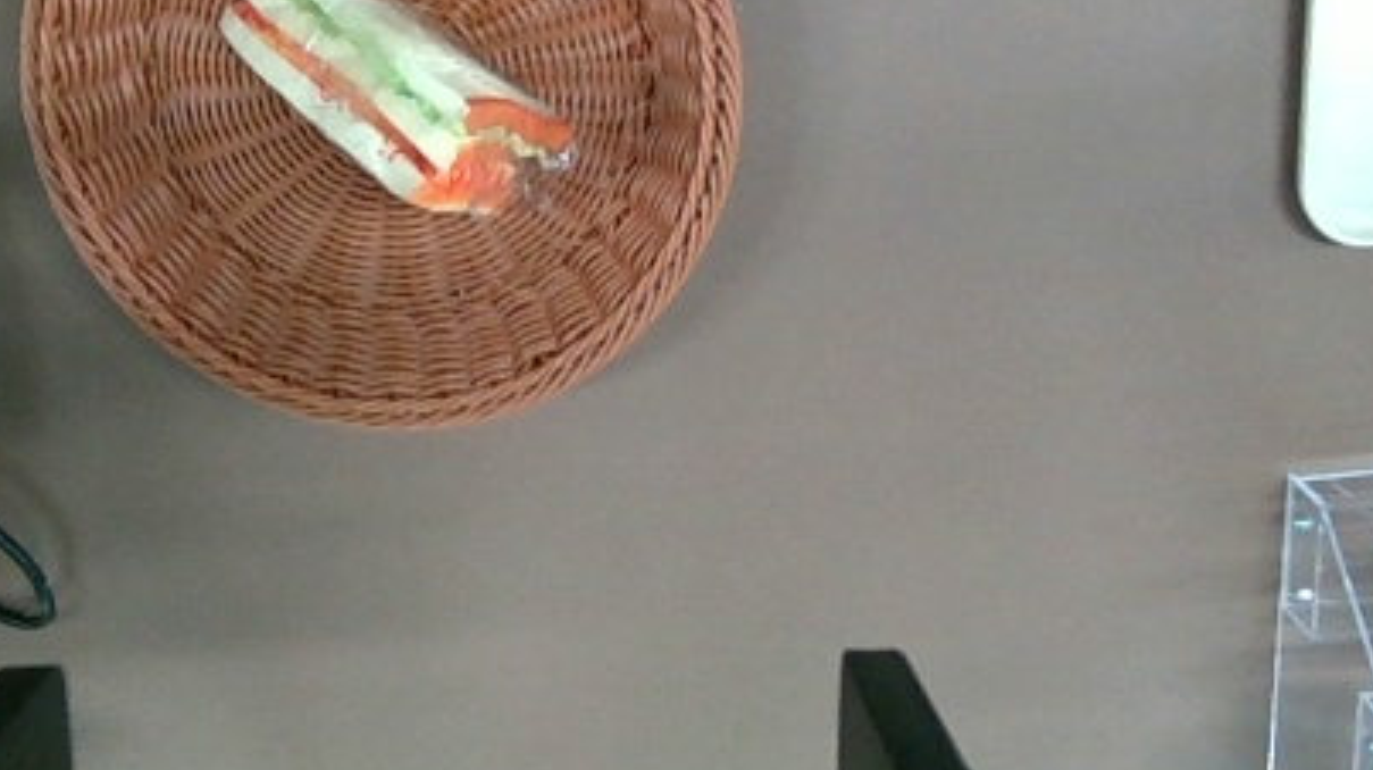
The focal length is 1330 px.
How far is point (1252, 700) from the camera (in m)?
0.69
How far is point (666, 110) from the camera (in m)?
0.57
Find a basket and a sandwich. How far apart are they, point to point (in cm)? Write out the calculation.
Basket: at (158, 243), depth ≈ 57.3 cm
Sandwich: at (390, 76), depth ≈ 47.8 cm
Offset across the image ≈ 13.4 cm
Depth offset = 57.3 − 47.8 = 9.5 cm
Total distance = √(offset across the image² + depth offset²) = √(13.4² + 9.5²) = 16.4 cm
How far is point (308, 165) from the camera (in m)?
0.59
